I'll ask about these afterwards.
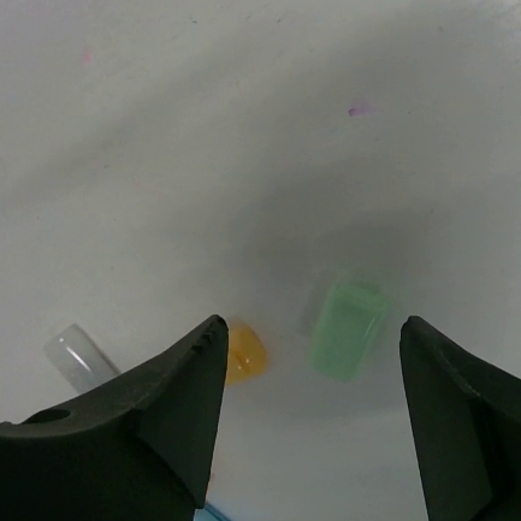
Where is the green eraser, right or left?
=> right
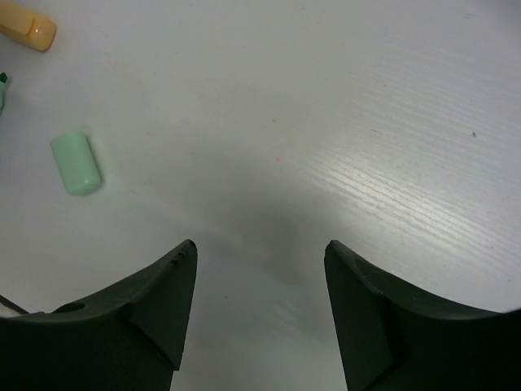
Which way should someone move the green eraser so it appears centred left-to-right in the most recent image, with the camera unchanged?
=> right
